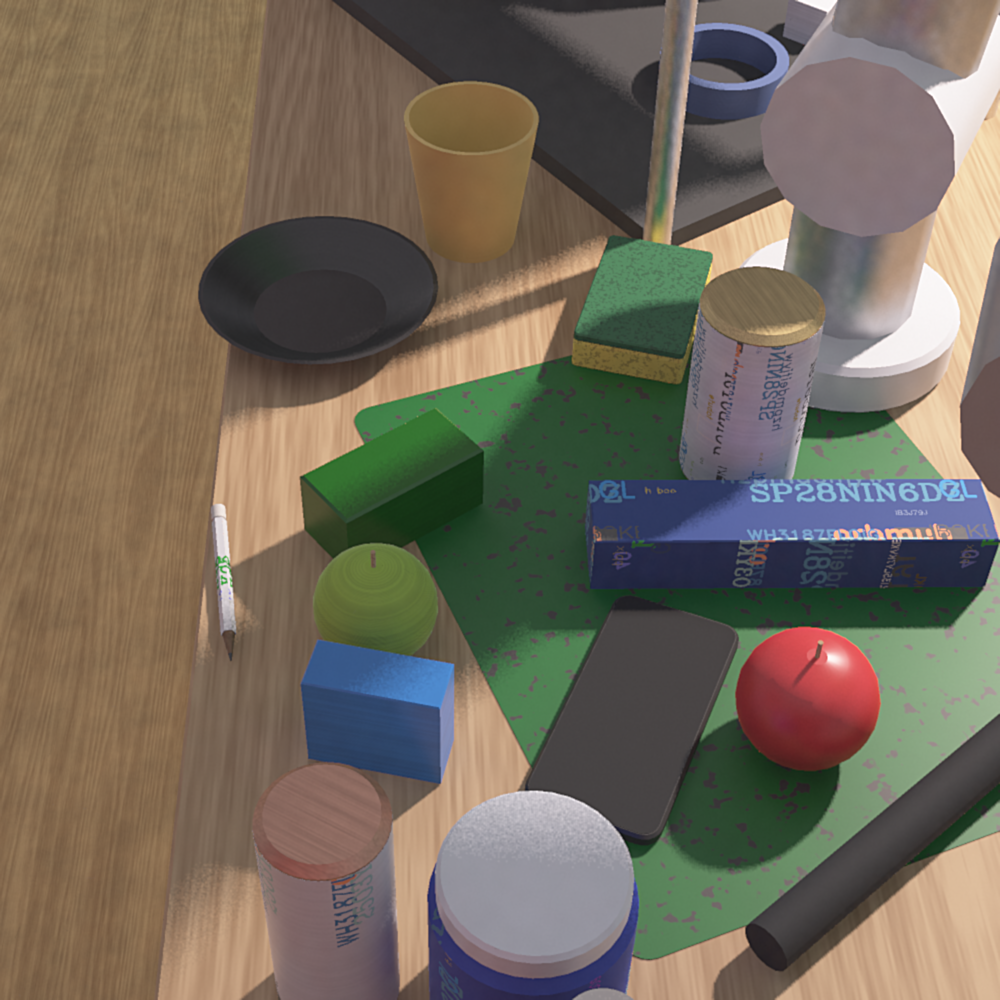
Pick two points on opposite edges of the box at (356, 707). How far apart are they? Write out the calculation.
True size ~ 7.2 cm
Endpoints: (302, 697), (453, 725)
Size in the image = sqrt((453 - 302)**2 + (725 - 697)**2) = 154 px
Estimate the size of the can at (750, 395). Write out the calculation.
True size ~ 11.7 cm
Endpoints: (740, 479), (767, 267)
Size in the image = sqrt((767 - 740)**2 + (479 - 267)**2) = 214 px
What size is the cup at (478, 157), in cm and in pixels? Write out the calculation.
True size ~ 11.4 cm
Endpoints: (464, 82), (497, 257)
Size in the image = sqrt((497 - 464)**2 + (257 - 82)**2) = 178 px
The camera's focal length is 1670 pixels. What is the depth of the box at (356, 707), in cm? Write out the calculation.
Distance = focal length * true size / size in the image = 1670 * 7.2 / 154 = 78.1 cm
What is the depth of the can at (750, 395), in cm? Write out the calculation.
Distance = focal length * true size / size in the image = 1670 * 11.7 / 214 = 91.3 cm
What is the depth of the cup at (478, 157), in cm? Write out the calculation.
Distance = focal length * true size / size in the image = 1670 * 11.4 / 178 = 107.0 cm
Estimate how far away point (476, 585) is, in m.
0.895
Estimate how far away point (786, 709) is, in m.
0.775
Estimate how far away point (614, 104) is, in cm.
120.8
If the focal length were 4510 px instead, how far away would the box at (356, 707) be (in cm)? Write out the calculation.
Distance = focal length * true size / size in the image = 4510 * 7.2 / 154 = 210.9 cm
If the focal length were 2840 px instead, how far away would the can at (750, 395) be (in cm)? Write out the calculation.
Distance = focal length * true size / size in the image = 2840 * 11.7 / 214 = 155.3 cm
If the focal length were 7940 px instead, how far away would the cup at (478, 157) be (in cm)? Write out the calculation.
Distance = focal length * true size / size in the image = 7940 * 11.4 / 178 = 508.5 cm
